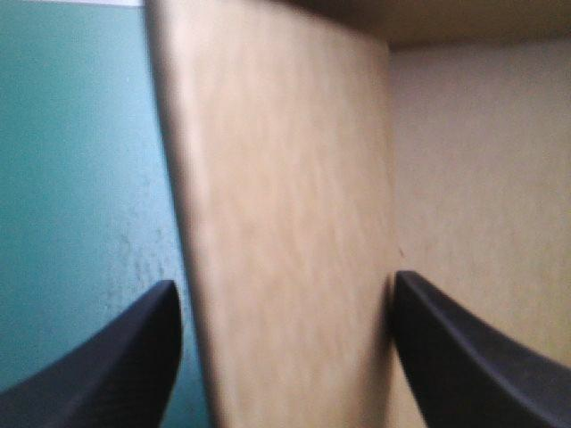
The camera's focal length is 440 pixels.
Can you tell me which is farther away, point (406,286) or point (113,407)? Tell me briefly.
Farther: point (406,286)
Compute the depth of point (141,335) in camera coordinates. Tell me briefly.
About 90 millimetres.
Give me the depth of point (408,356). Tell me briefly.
It's roughly 108 millimetres from the lens.
